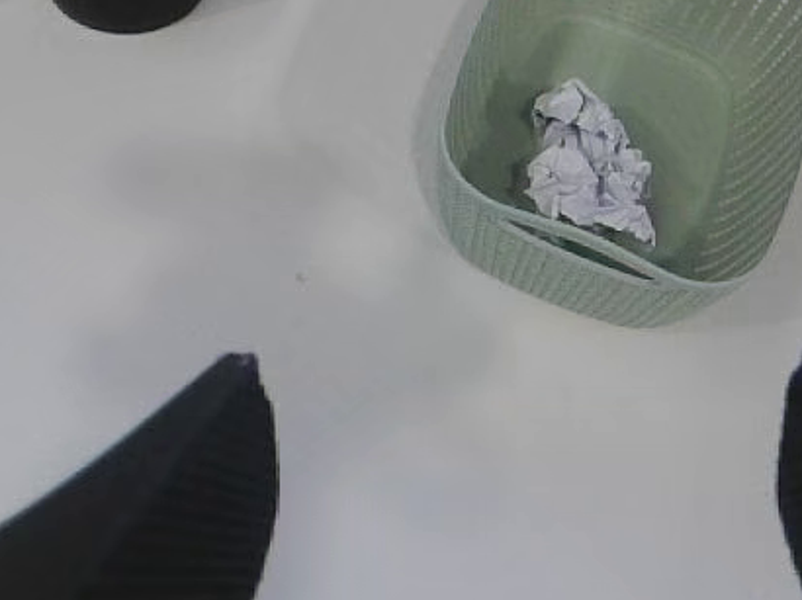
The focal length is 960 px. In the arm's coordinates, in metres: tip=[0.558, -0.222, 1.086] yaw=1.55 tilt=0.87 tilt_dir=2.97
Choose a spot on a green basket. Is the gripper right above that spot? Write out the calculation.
Green basket: pixel (697, 32)
Going straight down, the gripper lands at: (387, 548)
Offset right in the picture ≈ 0.160 m
Offset up in the picture ≈ 0.269 m
Picture right, in the arm's axes = (cos(yaw), sin(yaw)) = (cos(1.55), sin(1.55)) = (0.021, 1.000)
Picture up, in the arm's axes = (-sin(yaw), cos(yaw)) = (-1.000, 0.021)
Move = offset right × picture right + offset up × picture up = 0.160 × (0.021, 1.000) + 0.269 × (-1.000, 0.021) = (-0.266, 0.166) m
New position = tip + move = (0.558, -0.222) + (-0.266, 0.166) = (0.292, -0.056) m
Length of the move = √((-0.266)² + 0.166²) = 0.314 m
Lined up (within 0.02 m)? 0.314 ≥ 0.02, so no
